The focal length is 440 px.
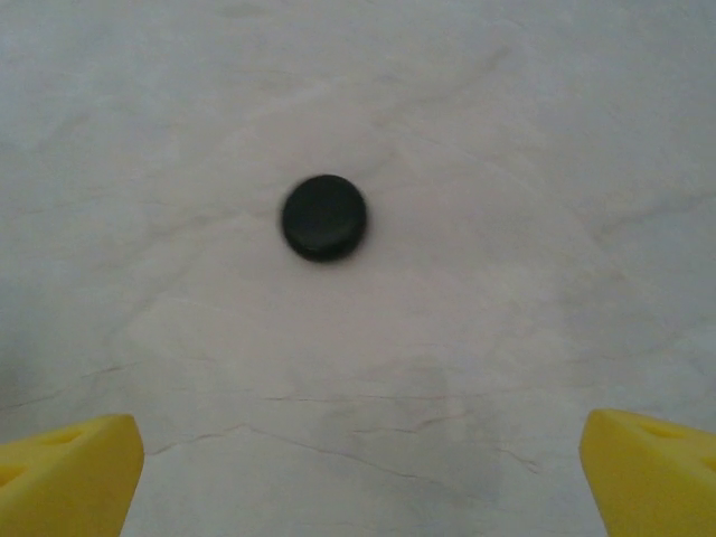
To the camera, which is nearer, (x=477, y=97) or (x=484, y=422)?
(x=484, y=422)

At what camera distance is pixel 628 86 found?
249 millimetres

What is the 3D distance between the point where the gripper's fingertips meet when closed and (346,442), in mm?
137

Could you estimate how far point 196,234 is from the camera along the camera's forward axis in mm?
261

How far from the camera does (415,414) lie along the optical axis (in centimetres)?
21.9

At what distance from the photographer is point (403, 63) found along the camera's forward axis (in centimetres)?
27.3

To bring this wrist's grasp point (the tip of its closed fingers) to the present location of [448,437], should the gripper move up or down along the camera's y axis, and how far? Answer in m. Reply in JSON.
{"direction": "down", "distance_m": 0.047}

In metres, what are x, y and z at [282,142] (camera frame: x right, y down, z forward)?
(-0.043, -0.078, 0.270)

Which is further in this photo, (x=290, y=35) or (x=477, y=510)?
(x=290, y=35)

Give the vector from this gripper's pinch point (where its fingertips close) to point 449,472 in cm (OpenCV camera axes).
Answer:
(4.5, 6.2, 11.7)

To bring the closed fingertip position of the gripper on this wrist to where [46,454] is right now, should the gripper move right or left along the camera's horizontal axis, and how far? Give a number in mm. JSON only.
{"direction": "left", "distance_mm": 53}

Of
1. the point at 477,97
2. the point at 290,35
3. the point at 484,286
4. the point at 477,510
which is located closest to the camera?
the point at 477,510

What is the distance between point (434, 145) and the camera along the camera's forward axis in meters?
0.256

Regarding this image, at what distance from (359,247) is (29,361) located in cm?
20.4

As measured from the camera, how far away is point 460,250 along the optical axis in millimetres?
238

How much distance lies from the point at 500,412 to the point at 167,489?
174mm

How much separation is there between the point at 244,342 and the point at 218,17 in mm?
227

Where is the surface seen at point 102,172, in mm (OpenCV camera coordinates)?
(-162, -63, 282)

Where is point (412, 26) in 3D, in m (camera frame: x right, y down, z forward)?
(0.038, -0.156, 0.279)

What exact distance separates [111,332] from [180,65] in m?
0.182

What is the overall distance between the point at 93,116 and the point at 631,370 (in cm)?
35.6

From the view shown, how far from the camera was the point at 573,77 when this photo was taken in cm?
25.5

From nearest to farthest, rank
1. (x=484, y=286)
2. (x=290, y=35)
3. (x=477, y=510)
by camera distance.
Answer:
(x=477, y=510), (x=484, y=286), (x=290, y=35)

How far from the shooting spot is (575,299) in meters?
0.223

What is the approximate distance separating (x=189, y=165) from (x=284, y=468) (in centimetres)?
18.7

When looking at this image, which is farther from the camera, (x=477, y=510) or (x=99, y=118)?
(x=99, y=118)

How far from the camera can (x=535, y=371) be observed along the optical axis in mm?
216
